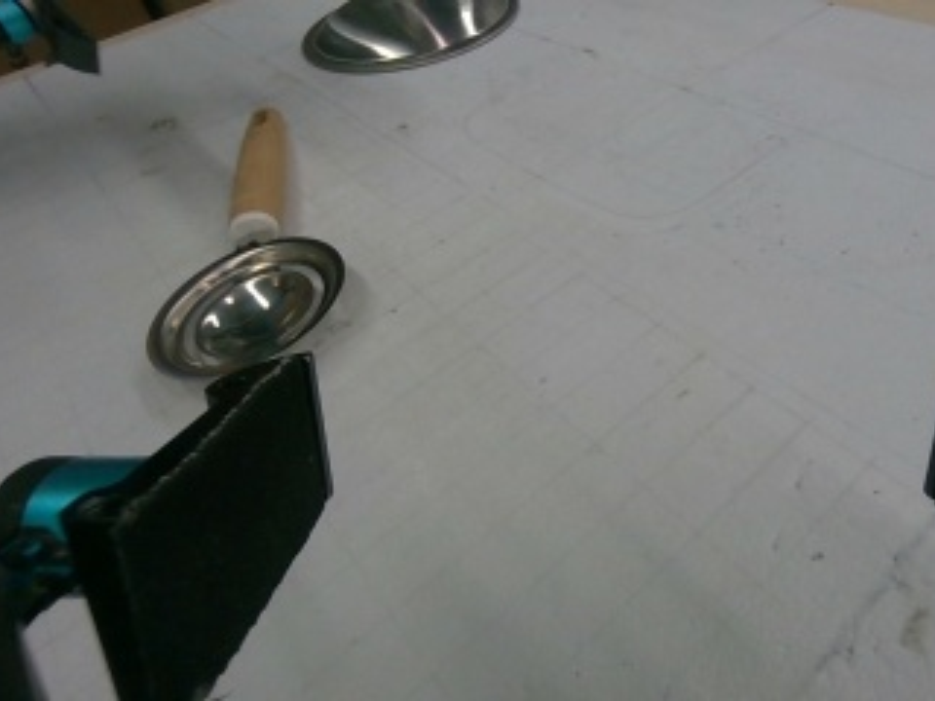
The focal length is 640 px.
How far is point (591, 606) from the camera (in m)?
0.155
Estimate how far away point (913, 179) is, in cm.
25.0
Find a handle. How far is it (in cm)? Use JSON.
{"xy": [258, 194], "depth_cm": 27.1}
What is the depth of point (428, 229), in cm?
26.8
